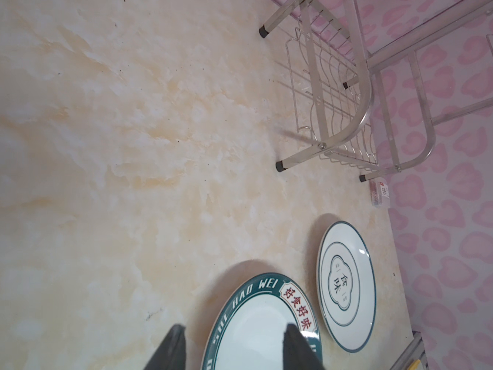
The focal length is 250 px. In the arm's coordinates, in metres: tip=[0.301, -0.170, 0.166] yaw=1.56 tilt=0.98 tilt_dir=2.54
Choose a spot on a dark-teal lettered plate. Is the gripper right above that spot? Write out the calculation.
Dark-teal lettered plate: at (256, 359)
Where the gripper would land: (108, 305)
Error right in the image ≈ 0.175 m
Error up in the image ≈ -0.067 m
Image right, in the arm's axes = (cos(yaw), sin(yaw)) = (cos(1.56), sin(1.56)) = (0.011, 1.000)
Image up, in the arm's axes = (-sin(yaw), cos(yaw)) = (-1.000, 0.011)
Move = error right × image right + error up × image up = 0.175 × (0.011, 1.000) + (-0.067) × (-1.000, 0.011) = (0.069, 0.174) m
Goal = tip + move = (0.301, -0.170) + (0.069, 0.174) = (0.370, 0.004) m
Length of the move = √(0.069² + 0.174²) = 0.187 m
Lined up (within 0.02 m)? 0.187 ≥ 0.02, so no
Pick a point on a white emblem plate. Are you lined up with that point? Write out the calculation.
White emblem plate: at (346, 286)
Where the gripper would land: (108, 305)
Error right in the image ≈ 0.403 m
Error up in the image ≈ 0.005 m
Image right, in the arm's axes = (cos(yaw), sin(yaw)) = (cos(1.56), sin(1.56)) = (0.011, 1.000)
Image up, in the arm's axes = (-sin(yaw), cos(yaw)) = (-1.000, 0.011)
Move = error right × image right + error up × image up = 0.403 × (0.011, 1.000) + 0.005 × (-1.000, 0.011) = (-0.001, 0.403) m
Goal = tip + move = (0.301, -0.170) + (-0.001, 0.403) = (0.300, 0.233) m
Length of the move = √((-0.001)² + 0.403²) = 0.403 m
Lined up (within 0.02 m)? 0.403 ≥ 0.02, so no
